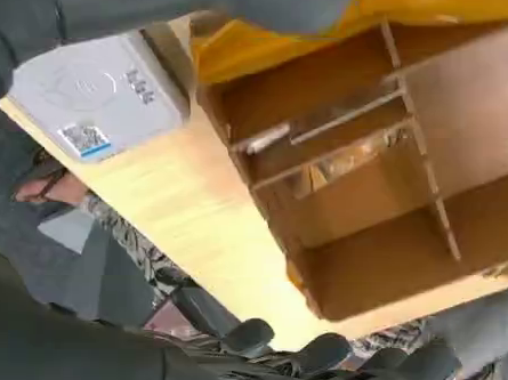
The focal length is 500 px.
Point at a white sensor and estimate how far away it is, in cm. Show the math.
Pixel: (99, 93)
Opposite edges: (36, 124), (161, 67)
Size in pixels = sqrt((161 - 36)**2 + (124 - 67)**2) = 137 px
Real size ~ 8.3 cm
Depth = focal length * real size / size in pixels = 500 * 8.3 / 137 = 30.3 cm
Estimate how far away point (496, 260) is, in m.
0.31
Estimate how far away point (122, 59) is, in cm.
27.1
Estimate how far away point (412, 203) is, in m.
0.35
